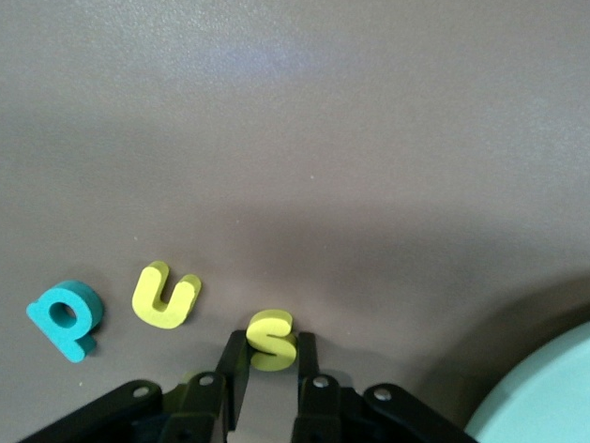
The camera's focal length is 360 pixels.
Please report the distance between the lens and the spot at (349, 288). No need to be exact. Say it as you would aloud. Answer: One hundred fifty millimetres
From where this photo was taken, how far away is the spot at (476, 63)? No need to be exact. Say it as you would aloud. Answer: One hundred thirty-one millimetres
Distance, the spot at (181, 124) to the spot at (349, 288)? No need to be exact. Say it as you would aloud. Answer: Ninety-three millimetres
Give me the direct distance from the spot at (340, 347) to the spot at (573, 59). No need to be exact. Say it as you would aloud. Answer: One hundred forty-one millimetres
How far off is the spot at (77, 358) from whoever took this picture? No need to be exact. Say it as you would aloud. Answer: One hundred fifty-four millimetres
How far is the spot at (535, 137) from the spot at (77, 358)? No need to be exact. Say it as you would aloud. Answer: Two hundred five millimetres
